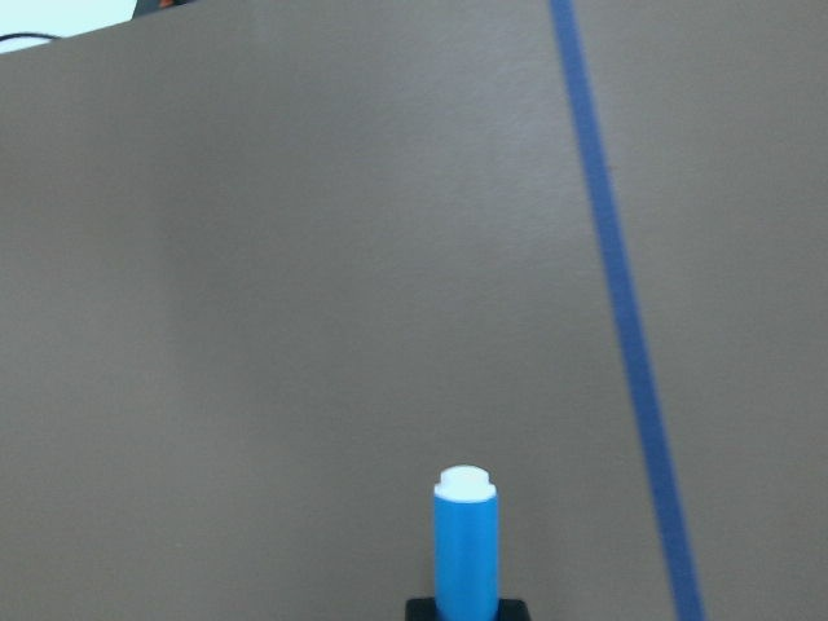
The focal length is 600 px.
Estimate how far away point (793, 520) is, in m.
0.236
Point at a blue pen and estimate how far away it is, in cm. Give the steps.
Location: (463, 492)
Endpoints: (436, 543), (497, 543)
Size in the image = 497 − 436 = 61 px
Physical size ≈ 1.5 cm
Depth = focal length × physical size ÷ size in the image = 600 × 1.5 ÷ 61 = 14.8 cm
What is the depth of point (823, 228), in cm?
25.9
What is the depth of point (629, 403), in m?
0.253
